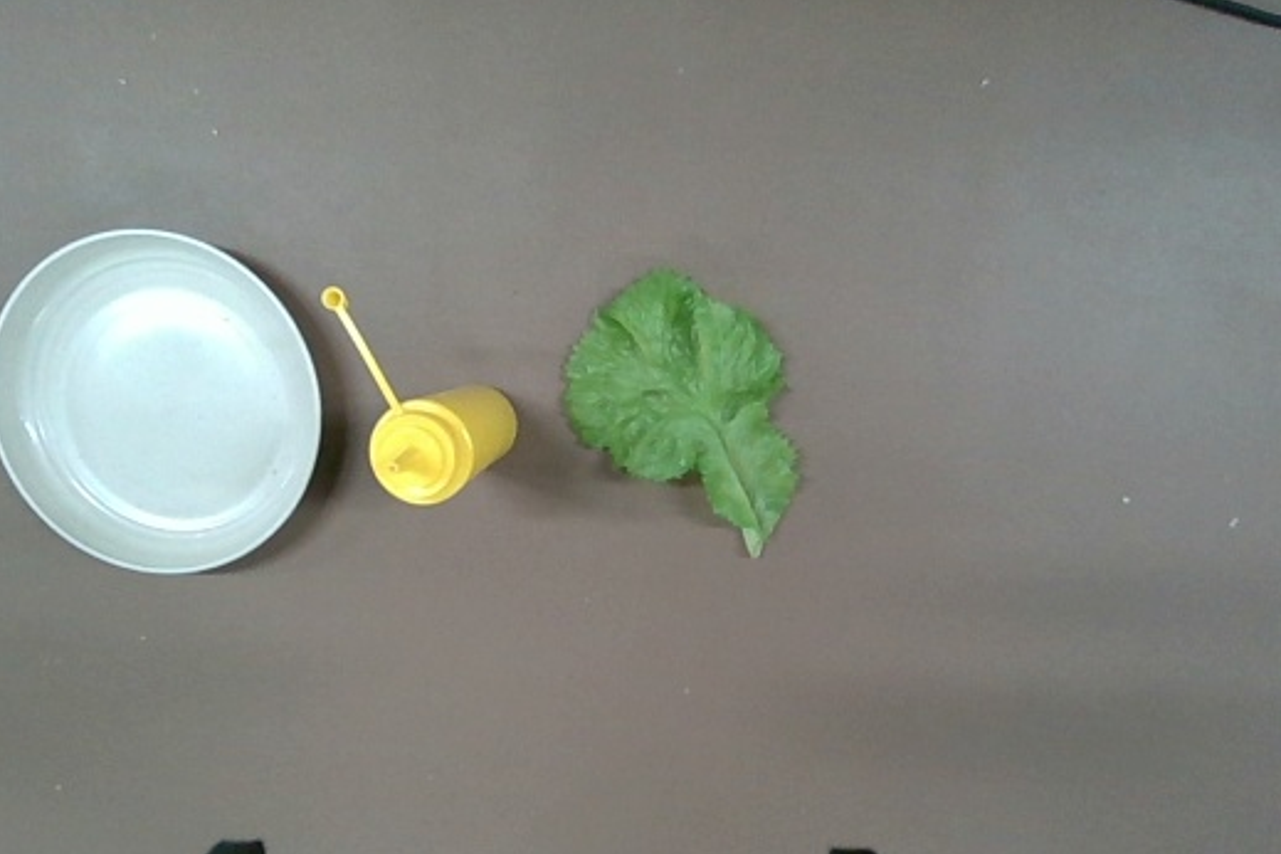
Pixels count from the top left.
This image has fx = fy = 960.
(1) Would the yellow squeeze bottle at 433,443 be in the half of this photo touching the neighbouring image if the neighbour went on the left?
Solution: Yes.
(2) In this frame rotated by 180 degrees, is the lettuce leaf at 675,371 to the left or right of the yellow squeeze bottle at 433,443?
Solution: Left.
